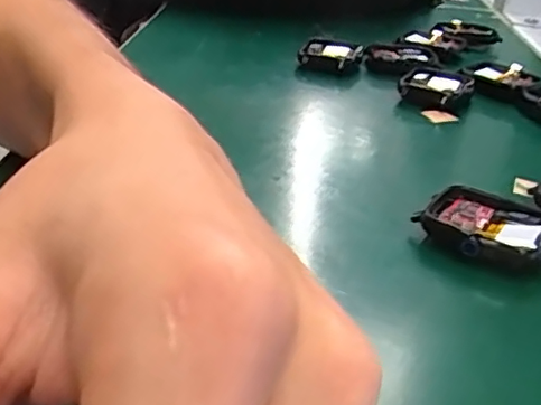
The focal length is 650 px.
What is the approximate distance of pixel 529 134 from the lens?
1.226 ft

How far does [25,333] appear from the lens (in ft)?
0.333

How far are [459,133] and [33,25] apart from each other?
0.768 ft

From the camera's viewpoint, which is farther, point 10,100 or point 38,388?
point 10,100

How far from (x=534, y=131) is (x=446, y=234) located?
0.171m

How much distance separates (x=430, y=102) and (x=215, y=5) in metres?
0.209

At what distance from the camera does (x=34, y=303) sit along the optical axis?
0.340 feet

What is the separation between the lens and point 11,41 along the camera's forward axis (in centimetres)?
23.9

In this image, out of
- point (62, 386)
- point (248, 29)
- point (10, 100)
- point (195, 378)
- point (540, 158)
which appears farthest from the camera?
point (248, 29)

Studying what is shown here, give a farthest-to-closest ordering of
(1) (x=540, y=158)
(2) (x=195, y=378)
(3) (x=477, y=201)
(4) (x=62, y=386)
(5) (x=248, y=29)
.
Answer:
1. (5) (x=248, y=29)
2. (1) (x=540, y=158)
3. (3) (x=477, y=201)
4. (4) (x=62, y=386)
5. (2) (x=195, y=378)

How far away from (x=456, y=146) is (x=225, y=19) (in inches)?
8.46

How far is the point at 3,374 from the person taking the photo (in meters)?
0.100

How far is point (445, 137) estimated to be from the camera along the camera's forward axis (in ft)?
1.231

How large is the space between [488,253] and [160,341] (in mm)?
173

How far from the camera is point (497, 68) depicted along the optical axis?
42.1 centimetres

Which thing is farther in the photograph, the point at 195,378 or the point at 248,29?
the point at 248,29

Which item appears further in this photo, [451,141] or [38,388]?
[451,141]

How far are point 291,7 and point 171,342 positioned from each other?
44.8cm

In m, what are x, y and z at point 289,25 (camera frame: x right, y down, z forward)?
(0.014, -0.132, 0.484)

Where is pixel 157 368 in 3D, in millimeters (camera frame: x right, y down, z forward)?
(-13, 20, 76)

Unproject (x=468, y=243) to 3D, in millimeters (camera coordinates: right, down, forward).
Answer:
(67, 14, 225)

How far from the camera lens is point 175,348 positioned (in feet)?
0.252

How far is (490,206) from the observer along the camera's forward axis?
253 mm
